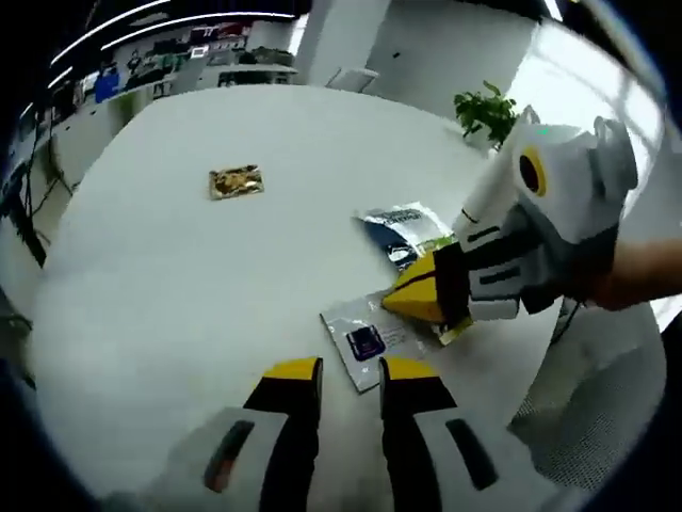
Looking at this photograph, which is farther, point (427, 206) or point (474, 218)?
point (427, 206)

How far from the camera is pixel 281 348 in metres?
0.136

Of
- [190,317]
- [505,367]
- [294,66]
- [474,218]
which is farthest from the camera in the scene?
[294,66]

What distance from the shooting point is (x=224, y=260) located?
0.166 m

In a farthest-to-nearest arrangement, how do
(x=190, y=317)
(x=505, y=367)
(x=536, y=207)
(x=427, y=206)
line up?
1. (x=427, y=206)
2. (x=505, y=367)
3. (x=190, y=317)
4. (x=536, y=207)

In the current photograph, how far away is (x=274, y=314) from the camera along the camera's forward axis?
0.150m

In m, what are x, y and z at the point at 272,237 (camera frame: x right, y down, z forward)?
(-0.066, -0.016, 0.195)

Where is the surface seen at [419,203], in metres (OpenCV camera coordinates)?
(0.101, -0.072, 0.294)

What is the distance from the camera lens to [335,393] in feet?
0.405

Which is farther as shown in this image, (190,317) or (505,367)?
(505,367)

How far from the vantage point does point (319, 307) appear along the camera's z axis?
0.532 ft

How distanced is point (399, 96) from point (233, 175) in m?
3.332

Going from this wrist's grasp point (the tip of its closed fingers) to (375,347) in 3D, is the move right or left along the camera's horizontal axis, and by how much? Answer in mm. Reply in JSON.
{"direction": "right", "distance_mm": 23}

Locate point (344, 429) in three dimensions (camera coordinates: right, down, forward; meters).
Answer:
(-0.001, 0.107, 0.108)

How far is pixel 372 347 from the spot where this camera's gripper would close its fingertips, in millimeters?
36

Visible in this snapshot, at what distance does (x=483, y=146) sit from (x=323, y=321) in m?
1.035

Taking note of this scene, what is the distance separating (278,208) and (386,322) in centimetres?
15.2

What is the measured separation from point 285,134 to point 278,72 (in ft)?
7.375

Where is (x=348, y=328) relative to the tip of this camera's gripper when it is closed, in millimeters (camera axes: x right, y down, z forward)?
(5, 2, 32)

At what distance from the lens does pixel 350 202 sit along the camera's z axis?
10.10 inches

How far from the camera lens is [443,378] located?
0.142 m

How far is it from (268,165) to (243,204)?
88 millimetres

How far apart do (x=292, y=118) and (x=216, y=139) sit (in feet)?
0.636

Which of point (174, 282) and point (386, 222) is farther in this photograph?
point (386, 222)

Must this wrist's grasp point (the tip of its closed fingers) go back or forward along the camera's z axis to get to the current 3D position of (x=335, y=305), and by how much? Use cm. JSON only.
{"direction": "forward", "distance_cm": 4.2}

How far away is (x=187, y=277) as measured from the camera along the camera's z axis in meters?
0.147

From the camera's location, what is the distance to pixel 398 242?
8.78 inches
